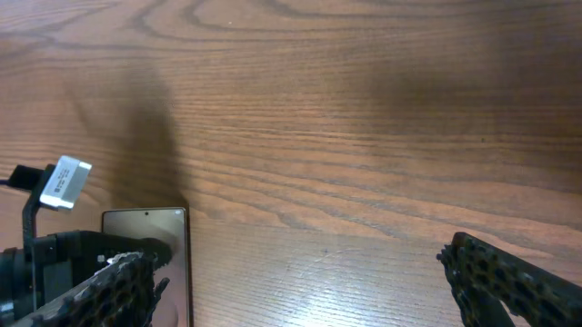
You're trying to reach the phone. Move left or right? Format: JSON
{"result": "left"}

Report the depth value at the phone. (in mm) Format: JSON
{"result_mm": 316}

